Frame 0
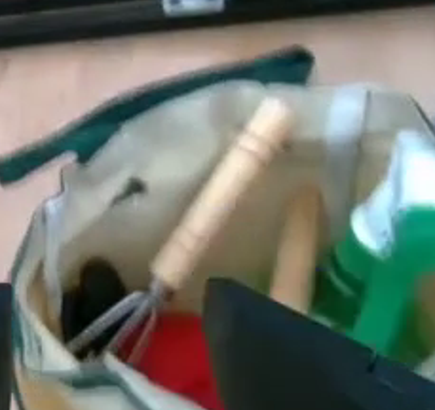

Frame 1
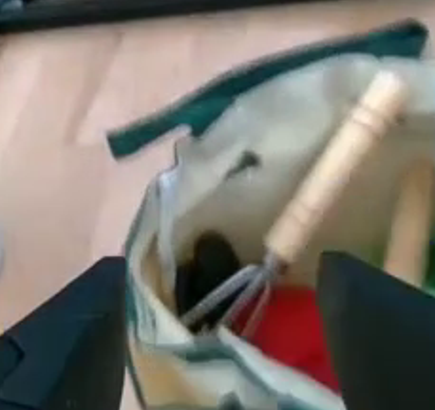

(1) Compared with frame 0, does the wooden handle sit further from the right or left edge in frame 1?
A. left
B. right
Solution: A.
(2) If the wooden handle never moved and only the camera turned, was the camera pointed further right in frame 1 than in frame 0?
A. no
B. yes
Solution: A.
